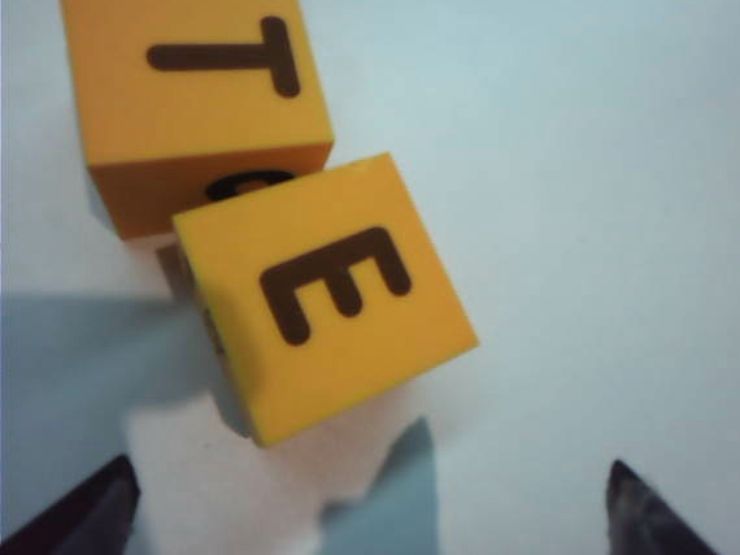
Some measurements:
The remaining forward travel before the fingers are even with the yellow E-topped cube located at 323,303 is 3.5 centimetres.
The yellow E-topped cube located at 323,303 lies to the gripper's left.
Judging by the wrist camera, the tool tip reaches alignment with the yellow E-topped cube located at 323,303 by moving up.
